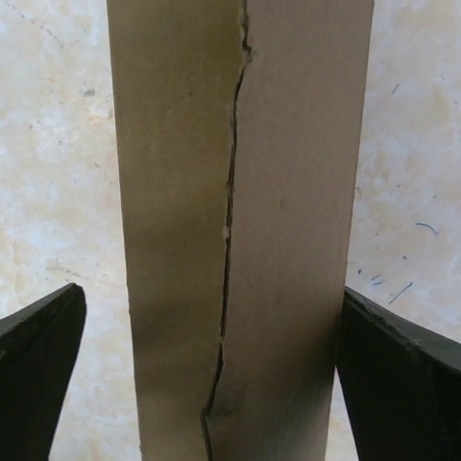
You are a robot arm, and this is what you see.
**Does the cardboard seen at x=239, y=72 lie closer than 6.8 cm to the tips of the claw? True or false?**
false

